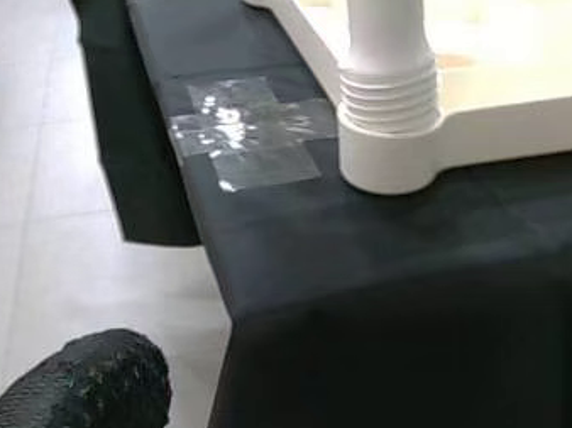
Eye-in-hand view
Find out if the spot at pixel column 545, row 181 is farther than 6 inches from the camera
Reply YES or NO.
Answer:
YES
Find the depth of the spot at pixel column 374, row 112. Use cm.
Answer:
32.4 centimetres or so.
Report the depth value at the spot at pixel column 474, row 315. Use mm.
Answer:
The depth is 272 millimetres.
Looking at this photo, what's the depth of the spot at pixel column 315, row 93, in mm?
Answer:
The spot at pixel column 315, row 93 sits about 438 millimetres away.
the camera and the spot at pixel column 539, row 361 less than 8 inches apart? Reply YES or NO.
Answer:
NO
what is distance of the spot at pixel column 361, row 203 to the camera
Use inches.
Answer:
Maybe 12.9 inches.
